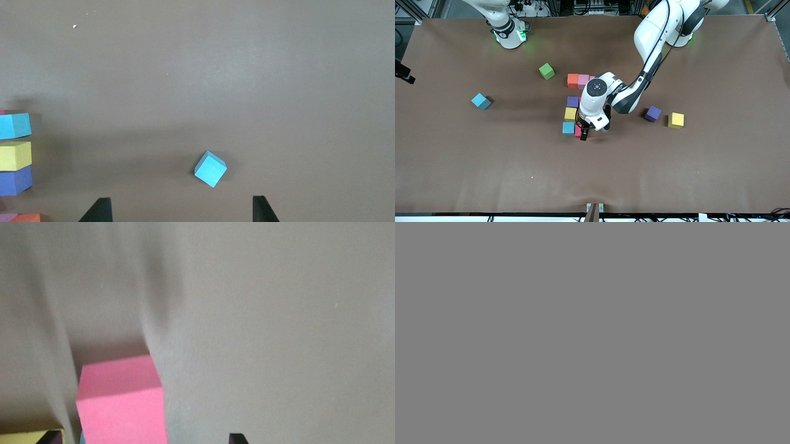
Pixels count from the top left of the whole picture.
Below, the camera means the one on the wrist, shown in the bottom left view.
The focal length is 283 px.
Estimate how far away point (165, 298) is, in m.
0.232
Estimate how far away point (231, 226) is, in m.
0.223
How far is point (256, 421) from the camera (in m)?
0.287
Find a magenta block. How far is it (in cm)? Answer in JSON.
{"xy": [121, 410], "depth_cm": 18.3}
